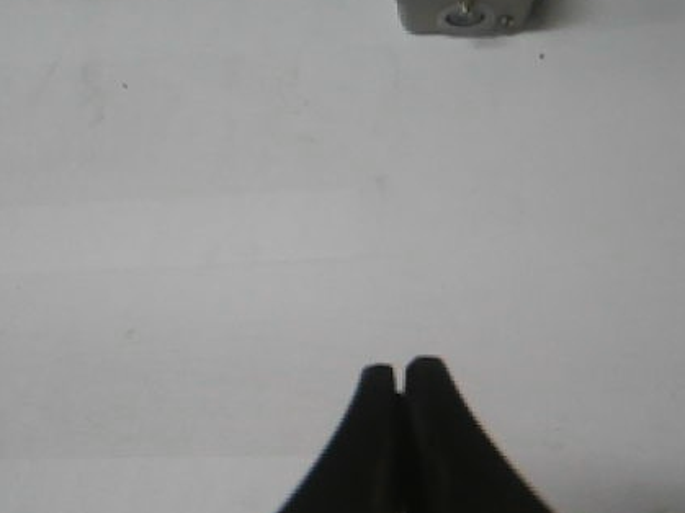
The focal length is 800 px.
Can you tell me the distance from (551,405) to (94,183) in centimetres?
20.9

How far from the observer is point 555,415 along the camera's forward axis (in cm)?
29.9

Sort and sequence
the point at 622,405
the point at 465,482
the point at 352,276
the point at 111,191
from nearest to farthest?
the point at 465,482, the point at 622,405, the point at 352,276, the point at 111,191

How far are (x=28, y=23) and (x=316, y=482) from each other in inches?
13.83

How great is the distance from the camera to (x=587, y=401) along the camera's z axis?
0.980 feet

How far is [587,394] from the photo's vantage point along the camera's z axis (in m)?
0.299

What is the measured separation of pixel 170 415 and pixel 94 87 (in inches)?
5.88

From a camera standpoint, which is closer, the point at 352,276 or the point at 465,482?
the point at 465,482

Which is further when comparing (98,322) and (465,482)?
(98,322)

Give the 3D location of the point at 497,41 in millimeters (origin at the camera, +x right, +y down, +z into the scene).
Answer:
(67, -93, 341)

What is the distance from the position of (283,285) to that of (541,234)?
106 mm

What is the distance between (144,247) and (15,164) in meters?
0.072

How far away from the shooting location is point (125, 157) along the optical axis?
1.156ft

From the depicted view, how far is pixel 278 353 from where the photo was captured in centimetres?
32.2

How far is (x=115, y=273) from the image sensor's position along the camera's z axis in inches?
13.36

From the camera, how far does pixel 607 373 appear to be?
0.984 feet

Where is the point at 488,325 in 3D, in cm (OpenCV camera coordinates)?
(5.7, 2.7, 31.2)

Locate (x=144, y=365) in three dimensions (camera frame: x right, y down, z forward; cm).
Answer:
(-7.8, 4.2, 32.8)

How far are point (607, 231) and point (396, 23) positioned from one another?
0.426 feet

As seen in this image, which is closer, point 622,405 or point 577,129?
point 622,405

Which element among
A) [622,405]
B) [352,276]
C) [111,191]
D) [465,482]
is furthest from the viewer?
[111,191]

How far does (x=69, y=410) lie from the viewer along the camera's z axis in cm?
32.8

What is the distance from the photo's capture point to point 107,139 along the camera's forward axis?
35.6 centimetres
